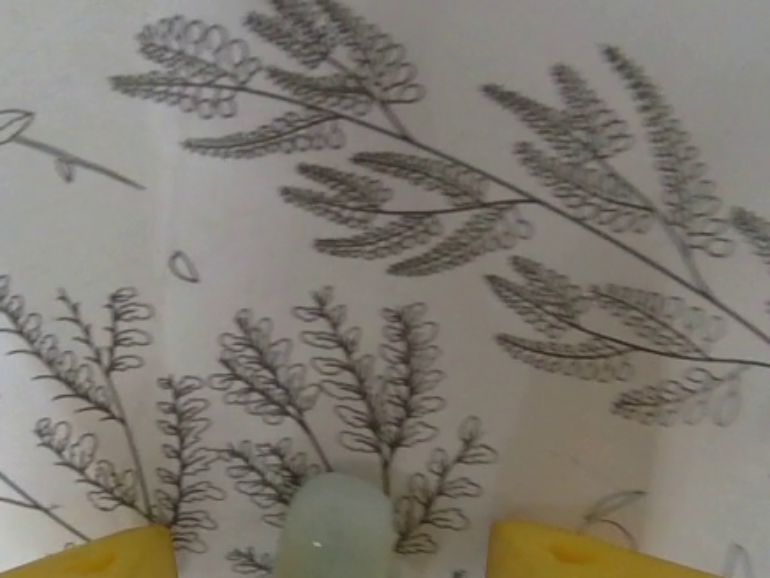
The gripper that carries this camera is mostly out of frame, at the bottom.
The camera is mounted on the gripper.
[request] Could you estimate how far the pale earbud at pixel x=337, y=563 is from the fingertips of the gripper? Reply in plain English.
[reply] About 0.007m from the pale earbud at pixel x=337, y=563.
